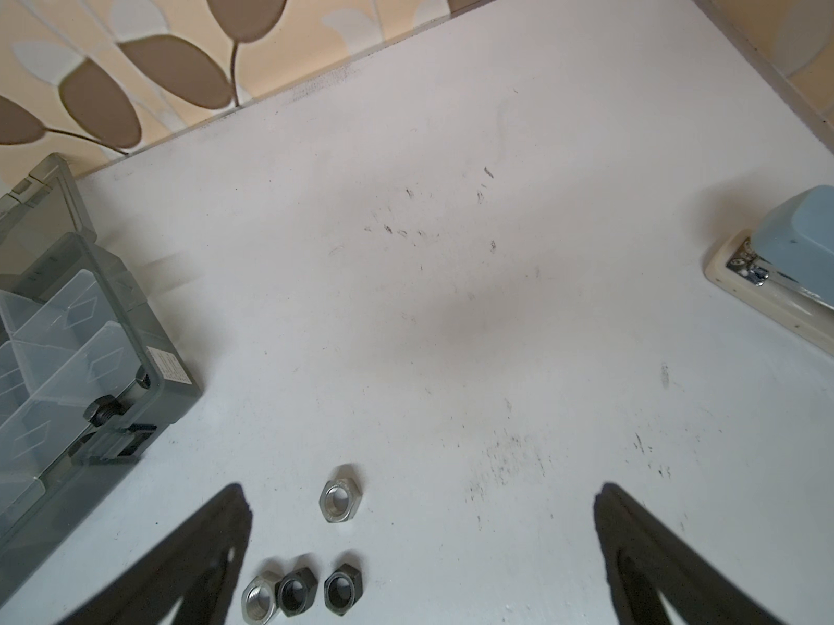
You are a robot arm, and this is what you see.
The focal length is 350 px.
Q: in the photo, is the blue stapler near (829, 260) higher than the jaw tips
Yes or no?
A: yes
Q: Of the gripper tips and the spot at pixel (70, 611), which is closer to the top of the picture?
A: the gripper tips
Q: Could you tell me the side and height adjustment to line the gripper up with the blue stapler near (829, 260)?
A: right 8.0 inches; up 1.2 inches
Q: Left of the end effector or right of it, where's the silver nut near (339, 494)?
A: left
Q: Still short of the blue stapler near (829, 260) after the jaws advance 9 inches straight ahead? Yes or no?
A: no
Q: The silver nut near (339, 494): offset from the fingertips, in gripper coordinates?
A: left 2.2 inches; down 5.1 inches; forward 3.9 inches
